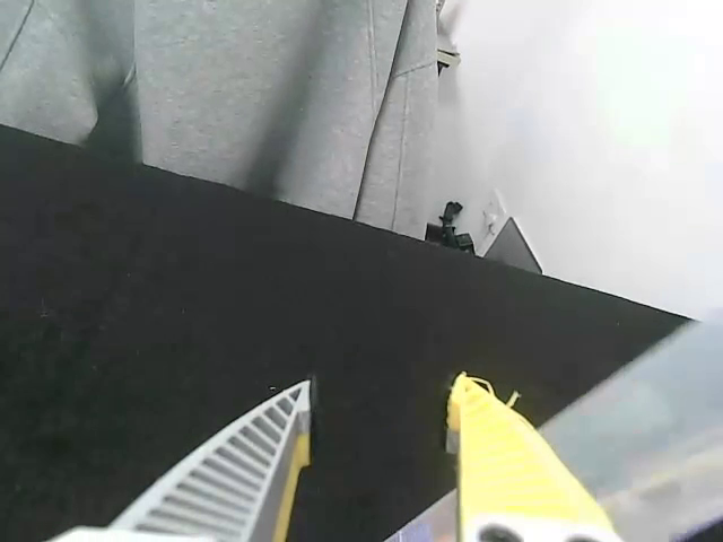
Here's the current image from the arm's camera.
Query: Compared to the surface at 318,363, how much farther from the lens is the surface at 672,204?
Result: About 61.8 centimetres further away.
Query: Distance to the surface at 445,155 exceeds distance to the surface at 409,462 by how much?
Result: Depth difference is 146.3 centimetres.
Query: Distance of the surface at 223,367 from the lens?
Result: Roughly 31.0 centimetres.
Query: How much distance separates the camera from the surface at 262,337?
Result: Depth: 33.9 centimetres.
